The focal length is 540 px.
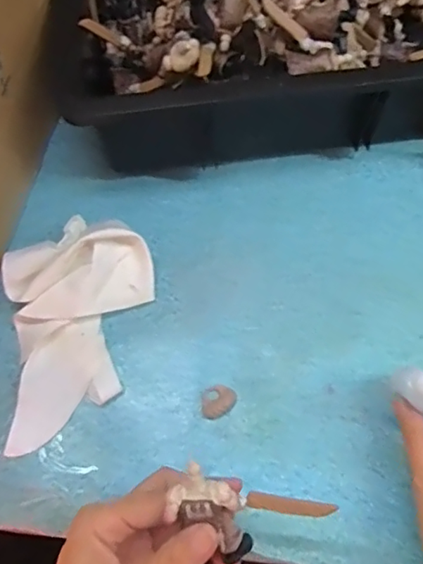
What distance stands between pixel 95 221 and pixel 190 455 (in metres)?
0.194

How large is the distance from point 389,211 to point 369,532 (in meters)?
0.235

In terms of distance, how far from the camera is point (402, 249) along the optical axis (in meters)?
0.420

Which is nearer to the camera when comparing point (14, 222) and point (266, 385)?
point (266, 385)

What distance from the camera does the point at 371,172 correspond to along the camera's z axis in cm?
44.7

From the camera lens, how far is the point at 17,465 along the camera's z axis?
0.367 metres

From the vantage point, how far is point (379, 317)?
0.401m

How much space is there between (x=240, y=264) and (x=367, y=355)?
0.115 metres

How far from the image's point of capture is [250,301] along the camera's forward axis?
16.04 inches

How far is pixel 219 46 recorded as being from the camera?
40.1 cm

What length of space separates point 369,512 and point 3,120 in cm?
35.5

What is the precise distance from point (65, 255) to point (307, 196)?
7.74 inches

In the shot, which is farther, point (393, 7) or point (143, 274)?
point (393, 7)

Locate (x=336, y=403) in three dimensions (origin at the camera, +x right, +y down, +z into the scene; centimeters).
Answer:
(8.7, 8.4, 37.8)

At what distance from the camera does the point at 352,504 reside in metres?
0.355

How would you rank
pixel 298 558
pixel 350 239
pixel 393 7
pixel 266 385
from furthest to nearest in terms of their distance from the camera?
1. pixel 393 7
2. pixel 350 239
3. pixel 266 385
4. pixel 298 558

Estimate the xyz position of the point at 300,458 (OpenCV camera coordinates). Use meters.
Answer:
(0.060, 0.117, 0.367)

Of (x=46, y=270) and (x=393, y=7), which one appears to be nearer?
(x=46, y=270)

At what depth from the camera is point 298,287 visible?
1.340 ft

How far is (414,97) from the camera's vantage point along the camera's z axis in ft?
1.268

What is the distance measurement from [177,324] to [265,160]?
16.1 cm

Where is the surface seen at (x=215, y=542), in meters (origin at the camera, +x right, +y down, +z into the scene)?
(0.002, 0.125, 0.269)

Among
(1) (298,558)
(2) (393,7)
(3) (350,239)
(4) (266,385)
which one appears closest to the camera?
(1) (298,558)
